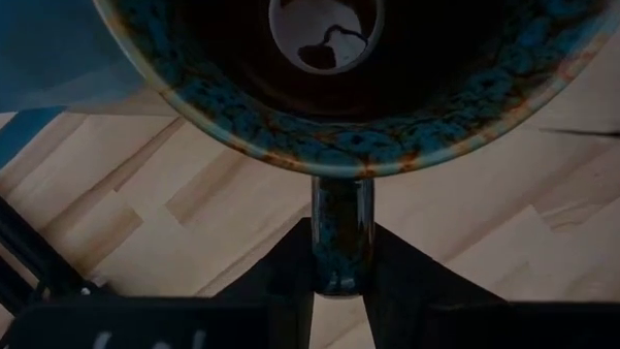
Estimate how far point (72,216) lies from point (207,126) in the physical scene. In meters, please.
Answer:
0.371 meters
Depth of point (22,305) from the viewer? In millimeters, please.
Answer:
347 millimeters
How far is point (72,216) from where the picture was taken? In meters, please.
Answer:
0.348 meters
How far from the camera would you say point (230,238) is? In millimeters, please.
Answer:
345 millimeters
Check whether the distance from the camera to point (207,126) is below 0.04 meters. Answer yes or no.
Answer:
no
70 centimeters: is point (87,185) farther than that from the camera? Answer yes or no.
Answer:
no
